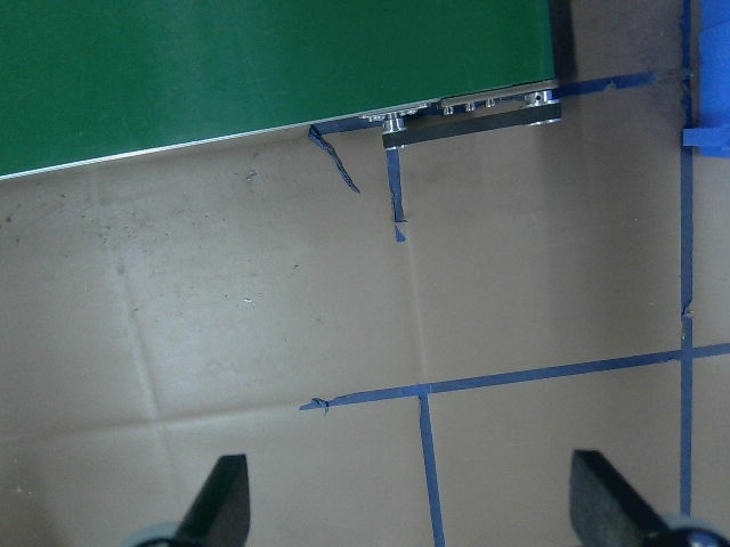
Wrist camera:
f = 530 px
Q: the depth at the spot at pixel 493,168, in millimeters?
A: Around 436 millimeters
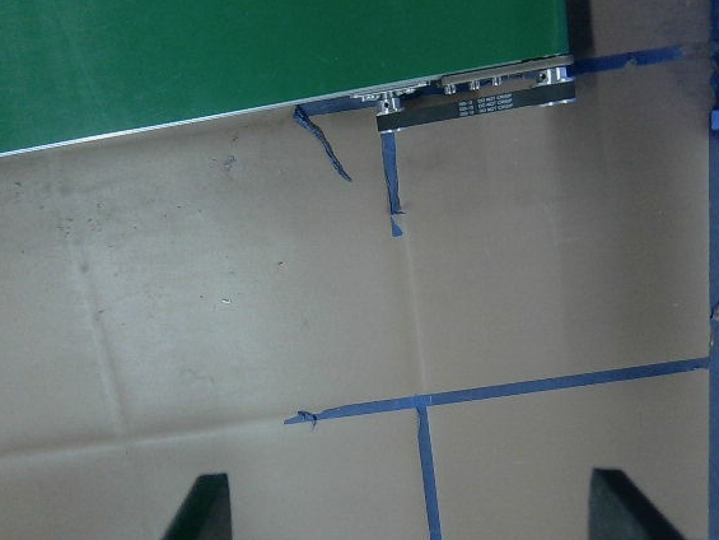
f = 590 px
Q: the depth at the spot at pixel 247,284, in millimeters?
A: Around 462 millimeters
